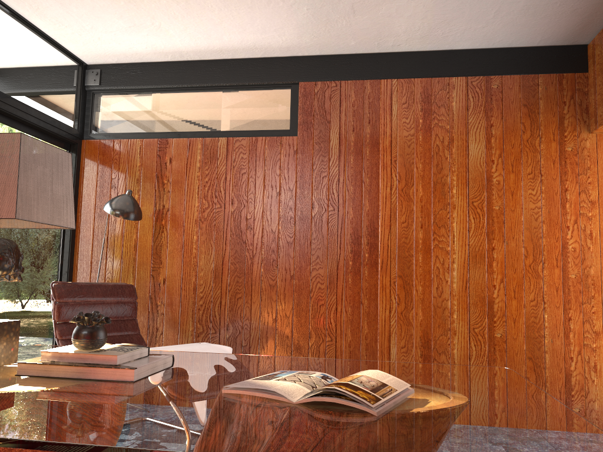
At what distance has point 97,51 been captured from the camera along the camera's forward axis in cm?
387

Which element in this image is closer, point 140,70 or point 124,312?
point 124,312

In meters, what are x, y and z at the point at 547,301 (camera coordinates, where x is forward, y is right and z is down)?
(3.42, 1.61, 0.50)

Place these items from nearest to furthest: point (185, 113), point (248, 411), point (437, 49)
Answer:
1. point (248, 411)
2. point (437, 49)
3. point (185, 113)

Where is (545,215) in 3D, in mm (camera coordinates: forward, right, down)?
(3476, 1625, -69)

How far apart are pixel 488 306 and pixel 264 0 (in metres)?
2.41

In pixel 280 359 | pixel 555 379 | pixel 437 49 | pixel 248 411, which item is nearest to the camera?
pixel 248 411

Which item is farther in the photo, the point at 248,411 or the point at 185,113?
the point at 185,113

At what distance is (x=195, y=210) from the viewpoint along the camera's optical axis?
3.85 m

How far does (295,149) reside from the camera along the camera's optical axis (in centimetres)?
378

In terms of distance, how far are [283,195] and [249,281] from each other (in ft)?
2.18

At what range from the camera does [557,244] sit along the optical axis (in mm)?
3447

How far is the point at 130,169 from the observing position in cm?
396

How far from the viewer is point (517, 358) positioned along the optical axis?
3409 millimetres

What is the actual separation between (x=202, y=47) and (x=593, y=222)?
2.94 meters

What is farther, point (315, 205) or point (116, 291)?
point (315, 205)

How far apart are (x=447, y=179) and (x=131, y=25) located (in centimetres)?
237

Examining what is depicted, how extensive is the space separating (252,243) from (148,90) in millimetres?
1462

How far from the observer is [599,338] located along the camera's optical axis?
3349 mm

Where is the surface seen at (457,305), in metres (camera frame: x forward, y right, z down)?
(3.50, 1.05, 0.53)

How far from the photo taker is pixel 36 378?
1.48 m

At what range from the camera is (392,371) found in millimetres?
1735

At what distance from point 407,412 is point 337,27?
2816 millimetres
